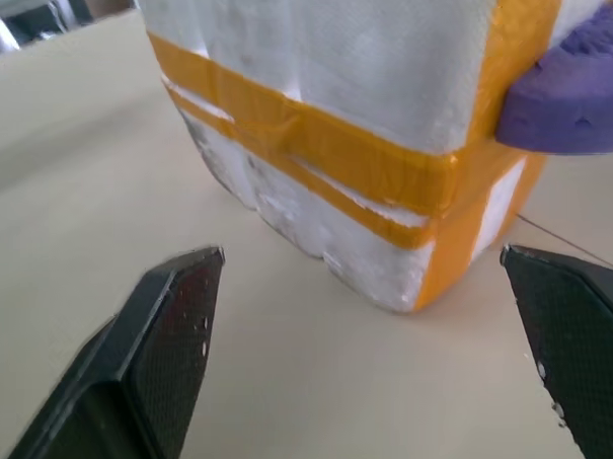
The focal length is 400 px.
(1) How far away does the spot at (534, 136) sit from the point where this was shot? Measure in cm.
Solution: Roughly 14.7 centimetres
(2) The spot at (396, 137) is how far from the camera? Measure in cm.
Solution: Roughly 14.9 centimetres
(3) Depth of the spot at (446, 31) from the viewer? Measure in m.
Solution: Roughly 0.112 metres
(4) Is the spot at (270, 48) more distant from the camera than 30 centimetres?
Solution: No
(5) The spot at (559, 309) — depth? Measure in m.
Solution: Roughly 0.078 metres
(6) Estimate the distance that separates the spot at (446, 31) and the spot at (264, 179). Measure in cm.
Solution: Roughly 17.3 centimetres
